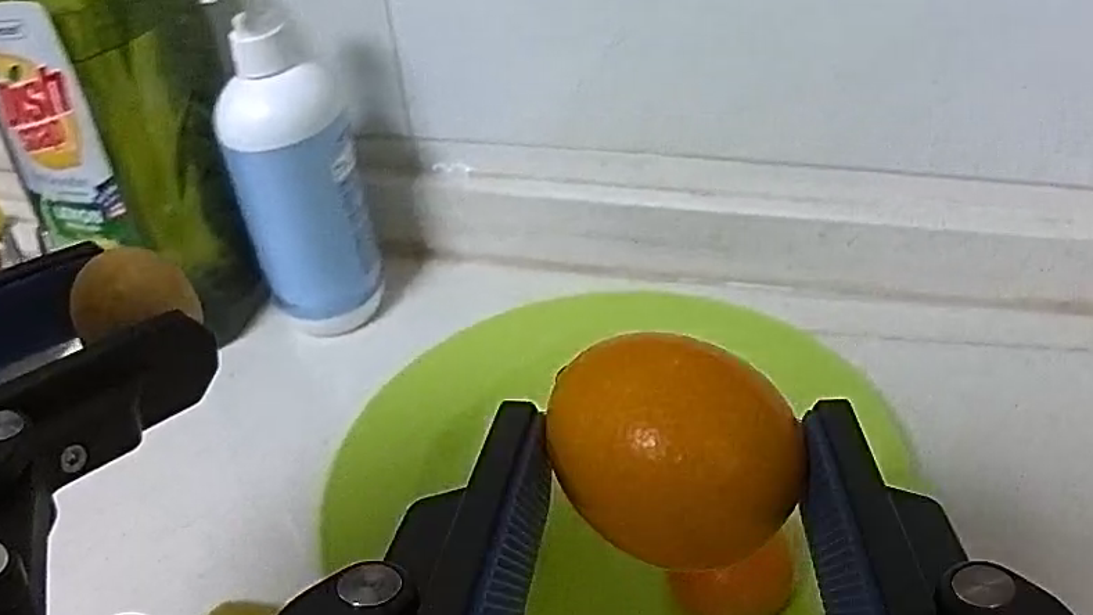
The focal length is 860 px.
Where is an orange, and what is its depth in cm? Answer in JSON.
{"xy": [676, 448], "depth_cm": 10.5}
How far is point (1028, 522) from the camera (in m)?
0.295
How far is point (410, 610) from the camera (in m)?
0.075
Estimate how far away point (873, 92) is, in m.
0.375
